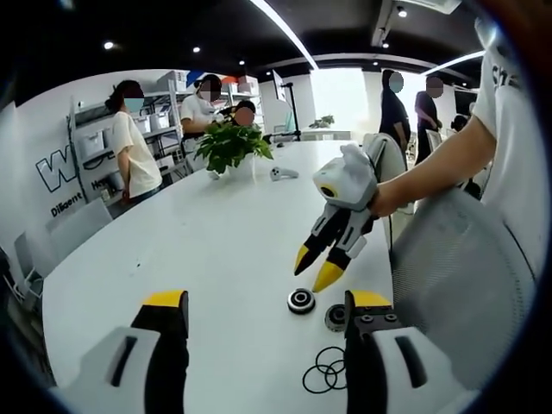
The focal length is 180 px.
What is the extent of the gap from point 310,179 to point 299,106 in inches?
209.45

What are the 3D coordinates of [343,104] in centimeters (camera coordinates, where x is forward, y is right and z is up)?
(450.4, 213.5, 317.7)

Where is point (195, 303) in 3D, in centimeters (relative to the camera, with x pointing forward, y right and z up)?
(28.4, -14.4, -17.2)

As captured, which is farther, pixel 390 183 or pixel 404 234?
pixel 404 234

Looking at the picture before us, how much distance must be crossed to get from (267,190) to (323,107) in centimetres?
530.3

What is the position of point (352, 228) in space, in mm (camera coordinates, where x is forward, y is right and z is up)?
(229, 108, -24)

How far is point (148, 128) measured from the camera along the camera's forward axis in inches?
66.68

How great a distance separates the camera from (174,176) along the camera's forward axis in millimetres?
2519

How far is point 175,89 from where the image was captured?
1921mm

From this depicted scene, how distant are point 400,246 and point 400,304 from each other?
0.406 feet

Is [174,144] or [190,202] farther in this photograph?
[174,144]

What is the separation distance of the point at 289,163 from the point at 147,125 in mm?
1900

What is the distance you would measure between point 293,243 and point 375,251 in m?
0.186

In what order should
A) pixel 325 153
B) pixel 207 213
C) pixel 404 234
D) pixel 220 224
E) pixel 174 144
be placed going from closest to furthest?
1. pixel 404 234
2. pixel 220 224
3. pixel 207 213
4. pixel 325 153
5. pixel 174 144

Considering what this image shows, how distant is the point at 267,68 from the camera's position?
4.277 m

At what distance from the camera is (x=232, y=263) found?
0.374 meters

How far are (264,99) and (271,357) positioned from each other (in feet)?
20.140

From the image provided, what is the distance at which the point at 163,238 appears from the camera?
19.65 inches

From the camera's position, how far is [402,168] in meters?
0.723

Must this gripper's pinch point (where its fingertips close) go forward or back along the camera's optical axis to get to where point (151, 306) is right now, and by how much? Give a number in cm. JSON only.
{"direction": "back", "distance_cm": 4.4}

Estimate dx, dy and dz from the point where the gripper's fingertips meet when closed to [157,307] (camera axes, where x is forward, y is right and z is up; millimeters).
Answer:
(-43, -65, 7)

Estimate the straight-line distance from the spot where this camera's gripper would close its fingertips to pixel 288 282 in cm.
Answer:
21.0

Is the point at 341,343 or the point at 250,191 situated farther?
the point at 250,191

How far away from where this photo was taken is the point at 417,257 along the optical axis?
0.249 m

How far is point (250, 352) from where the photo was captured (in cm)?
19.7

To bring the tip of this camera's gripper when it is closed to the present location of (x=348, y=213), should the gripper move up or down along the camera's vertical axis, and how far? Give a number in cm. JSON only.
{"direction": "up", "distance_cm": 5.4}

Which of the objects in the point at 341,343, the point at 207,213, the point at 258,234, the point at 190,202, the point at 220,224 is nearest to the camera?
the point at 341,343
